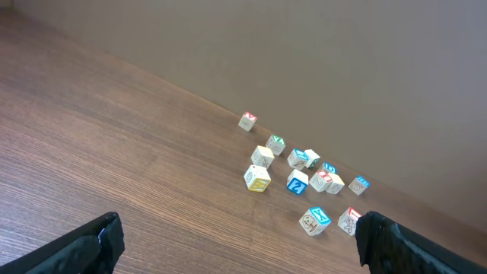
Euclidean distance to the blue-faced cube located at (x=315, y=220) from fingertips (metres) = 0.312
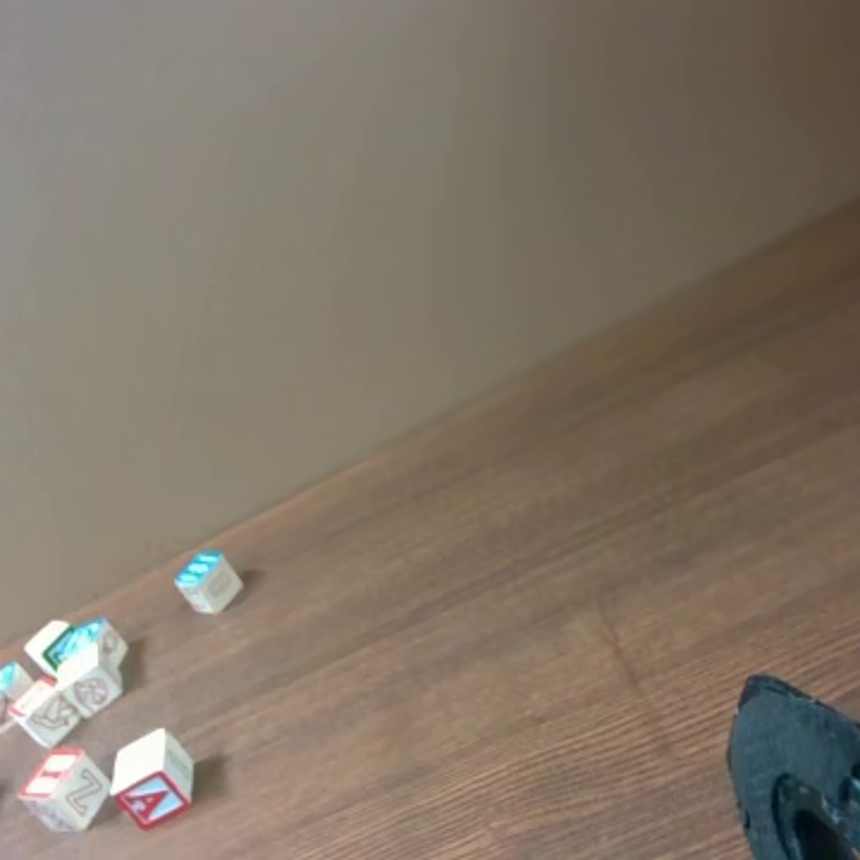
Euclidean distance to the red-faced cube located at (x=156, y=768) from fingertips (metres) = 0.327
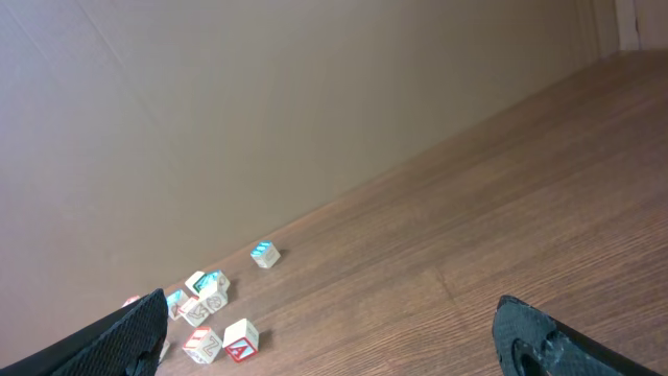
Euclidean distance to the red-faced cube located at (x=242, y=335) from fingertips (metres) = 0.327
